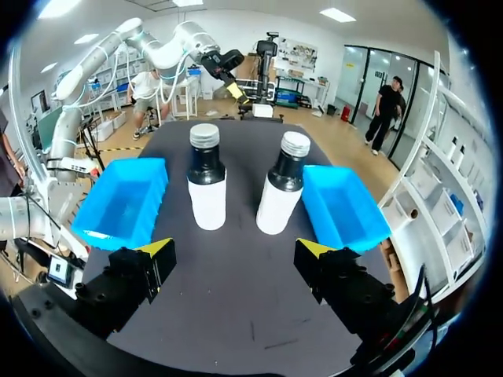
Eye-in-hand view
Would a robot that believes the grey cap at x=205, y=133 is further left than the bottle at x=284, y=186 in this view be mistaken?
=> no
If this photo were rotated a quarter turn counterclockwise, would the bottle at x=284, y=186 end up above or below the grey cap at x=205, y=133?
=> above
